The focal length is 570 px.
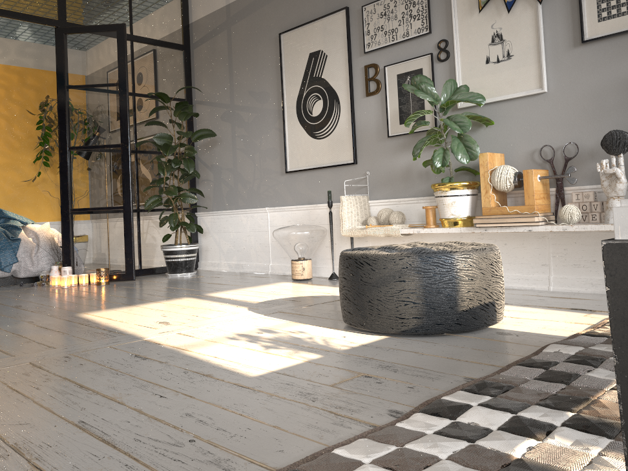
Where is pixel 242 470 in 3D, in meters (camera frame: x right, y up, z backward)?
(-0.14, -0.47, -1.20)

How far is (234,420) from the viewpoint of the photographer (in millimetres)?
1483

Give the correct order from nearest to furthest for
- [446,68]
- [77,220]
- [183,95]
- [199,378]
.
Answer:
[199,378]
[446,68]
[77,220]
[183,95]

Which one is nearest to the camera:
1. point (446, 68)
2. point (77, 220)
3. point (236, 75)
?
point (446, 68)

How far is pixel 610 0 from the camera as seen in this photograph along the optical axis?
3018 mm

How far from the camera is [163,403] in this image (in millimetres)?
1644

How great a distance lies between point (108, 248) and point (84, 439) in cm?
393

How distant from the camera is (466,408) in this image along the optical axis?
4.63ft

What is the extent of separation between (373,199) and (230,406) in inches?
114

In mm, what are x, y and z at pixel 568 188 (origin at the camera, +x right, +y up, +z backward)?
(1449, 269, -3256)

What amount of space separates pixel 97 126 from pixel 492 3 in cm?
346

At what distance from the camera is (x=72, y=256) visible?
510 centimetres

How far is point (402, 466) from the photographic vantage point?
112cm

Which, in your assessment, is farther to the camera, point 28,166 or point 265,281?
point 28,166

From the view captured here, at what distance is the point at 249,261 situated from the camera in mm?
5448

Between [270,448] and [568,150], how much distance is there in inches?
106

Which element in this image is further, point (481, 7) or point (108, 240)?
point (108, 240)

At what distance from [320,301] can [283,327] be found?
0.74m

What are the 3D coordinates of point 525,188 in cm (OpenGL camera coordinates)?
(118, 26, -319)

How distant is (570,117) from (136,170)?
3962 mm

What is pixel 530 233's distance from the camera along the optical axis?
346 centimetres

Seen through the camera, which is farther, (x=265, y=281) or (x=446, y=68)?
(x=265, y=281)

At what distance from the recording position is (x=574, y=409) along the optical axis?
1383 mm
